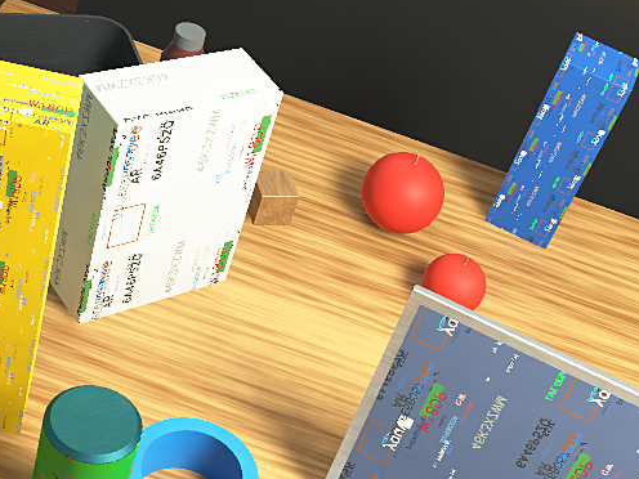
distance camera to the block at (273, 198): 116.6 cm
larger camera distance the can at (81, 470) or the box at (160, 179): the box
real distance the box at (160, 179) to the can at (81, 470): 26.3 cm
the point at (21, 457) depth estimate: 91.5 cm
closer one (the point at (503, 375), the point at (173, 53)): the point at (503, 375)
